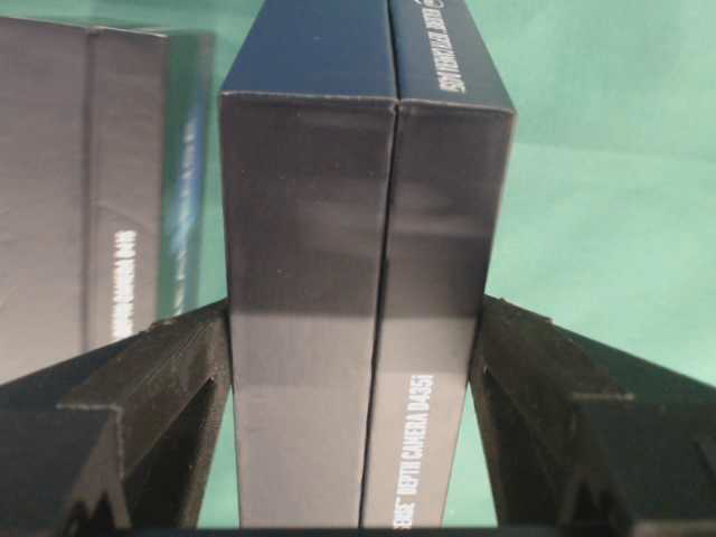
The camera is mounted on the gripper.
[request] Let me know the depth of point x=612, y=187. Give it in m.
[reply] It's about 0.323 m away.
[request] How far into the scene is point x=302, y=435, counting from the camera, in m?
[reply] I'd estimate 0.160 m.
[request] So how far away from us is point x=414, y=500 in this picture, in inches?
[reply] It's roughly 6.6 in from the lens.
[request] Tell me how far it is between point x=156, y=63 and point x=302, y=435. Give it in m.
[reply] approx 0.123 m
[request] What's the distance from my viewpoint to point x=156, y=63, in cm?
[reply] About 21.5 cm from the camera.
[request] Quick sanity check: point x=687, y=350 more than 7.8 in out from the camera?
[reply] Yes.
